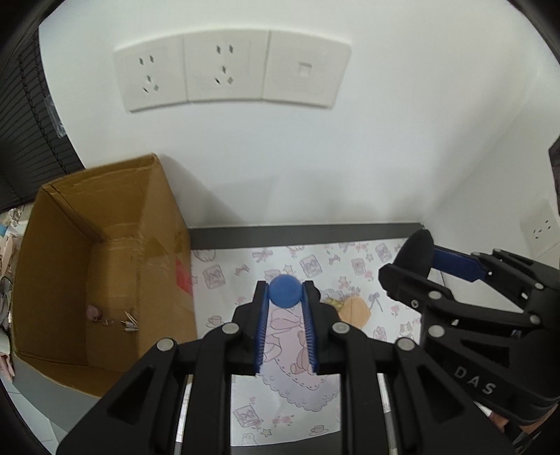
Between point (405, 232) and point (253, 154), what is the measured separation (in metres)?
0.44

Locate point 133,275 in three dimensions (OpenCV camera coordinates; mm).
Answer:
(-296, 88, 338)

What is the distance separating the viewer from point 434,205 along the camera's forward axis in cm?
45.9

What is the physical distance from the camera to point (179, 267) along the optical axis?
29.2 cm

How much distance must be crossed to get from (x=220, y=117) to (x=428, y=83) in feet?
0.90

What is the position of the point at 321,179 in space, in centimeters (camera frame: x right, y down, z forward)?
(6.1, -8.5, 34.9)

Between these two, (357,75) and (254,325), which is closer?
(254,325)

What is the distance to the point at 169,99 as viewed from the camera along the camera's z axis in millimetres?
181

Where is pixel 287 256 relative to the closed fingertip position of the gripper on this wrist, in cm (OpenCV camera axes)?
(0.6, 1.6, 29.6)

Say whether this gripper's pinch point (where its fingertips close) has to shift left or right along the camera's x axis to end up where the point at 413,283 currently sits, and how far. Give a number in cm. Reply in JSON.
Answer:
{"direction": "right", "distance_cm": 7.7}

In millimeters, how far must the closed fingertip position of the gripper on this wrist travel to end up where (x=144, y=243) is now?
143

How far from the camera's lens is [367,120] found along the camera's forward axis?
24.5 cm

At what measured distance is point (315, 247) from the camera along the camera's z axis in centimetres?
44.6

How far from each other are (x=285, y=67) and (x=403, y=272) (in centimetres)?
21.4

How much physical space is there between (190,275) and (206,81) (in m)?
0.32

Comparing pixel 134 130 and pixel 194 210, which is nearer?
pixel 134 130

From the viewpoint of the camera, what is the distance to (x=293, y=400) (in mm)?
287

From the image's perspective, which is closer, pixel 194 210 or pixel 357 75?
pixel 357 75

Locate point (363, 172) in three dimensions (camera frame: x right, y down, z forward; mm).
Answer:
(134, -99, 341)

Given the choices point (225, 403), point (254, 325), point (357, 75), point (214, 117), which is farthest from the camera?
point (214, 117)

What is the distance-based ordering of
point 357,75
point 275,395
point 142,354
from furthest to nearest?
1. point 275,395
2. point 357,75
3. point 142,354

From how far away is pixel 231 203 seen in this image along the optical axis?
1.233 ft

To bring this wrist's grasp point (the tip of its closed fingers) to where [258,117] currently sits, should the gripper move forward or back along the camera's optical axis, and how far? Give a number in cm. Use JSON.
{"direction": "forward", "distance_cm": 10.1}

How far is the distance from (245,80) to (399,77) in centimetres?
18.4

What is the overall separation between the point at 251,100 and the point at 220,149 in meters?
0.09

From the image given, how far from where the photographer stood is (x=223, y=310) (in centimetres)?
35.5

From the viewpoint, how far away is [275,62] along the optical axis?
0.549 feet
